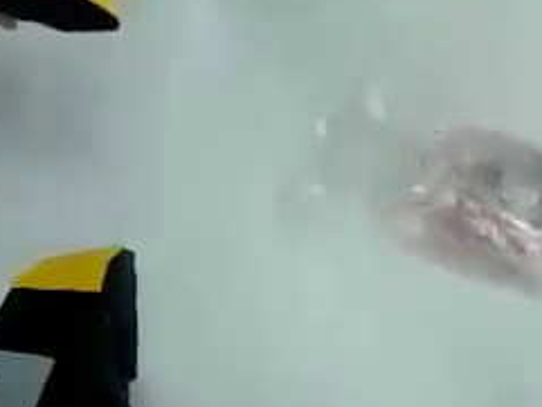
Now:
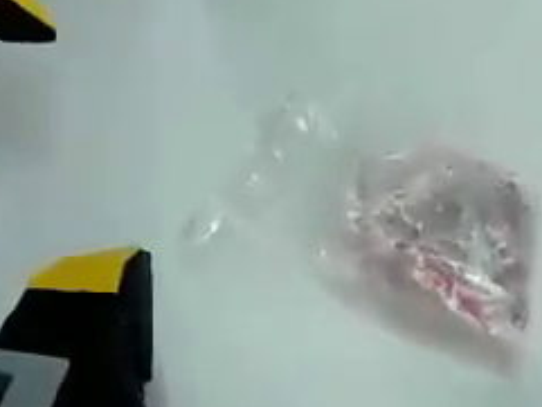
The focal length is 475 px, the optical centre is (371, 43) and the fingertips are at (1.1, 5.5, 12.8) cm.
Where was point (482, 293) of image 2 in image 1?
[526, 235]
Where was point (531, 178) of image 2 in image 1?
out of view
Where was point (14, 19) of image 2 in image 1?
[79, 10]
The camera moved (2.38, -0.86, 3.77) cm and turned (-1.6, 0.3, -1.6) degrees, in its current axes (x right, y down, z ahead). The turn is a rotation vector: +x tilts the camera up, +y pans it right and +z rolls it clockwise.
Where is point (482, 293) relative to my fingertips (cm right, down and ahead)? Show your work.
In image 1: (526, 235)
Lens distortion: too large to triangulate
Depth by eye ~ 14.7 cm
Right of the camera ~ 3.9 cm
Down from the camera ~ 8.8 cm
Offset = (right, down, depth) - fingertips = (3.9, 8.8, 14.7) - (1.1, 5.5, 12.8) = (2.8, 3.3, 1.9) cm
Between the fingers? no
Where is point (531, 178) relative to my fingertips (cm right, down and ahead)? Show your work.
In image 1: out of view, so can't triangulate
Depth by eye ~ 20.1 cm
Right of the camera ~ 7.3 cm
Down from the camera ~ 6.1 cm
Offset = (right, down, depth) - fingertips = (7.3, 6.1, 20.1) - (1.1, 5.5, 12.8) = (6.2, 0.6, 7.3) cm
Between the fingers? no
